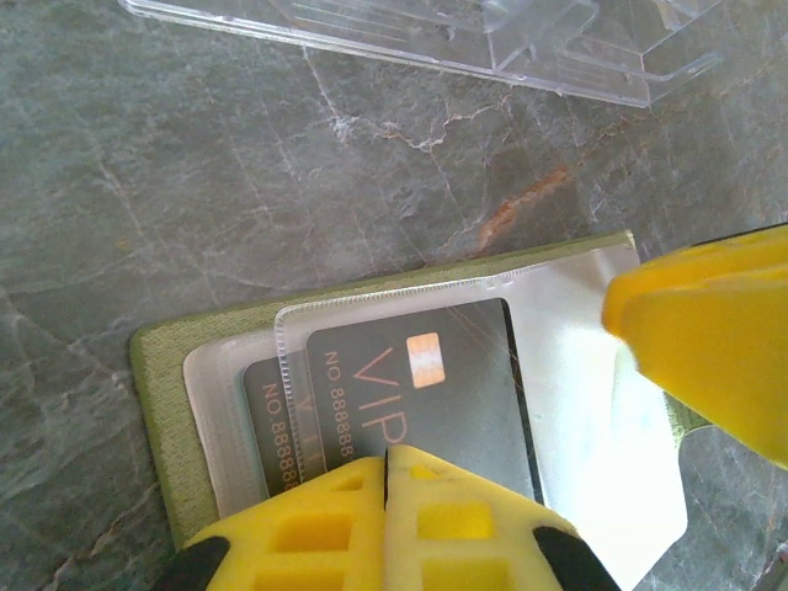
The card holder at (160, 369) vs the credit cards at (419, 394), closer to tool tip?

credit cards

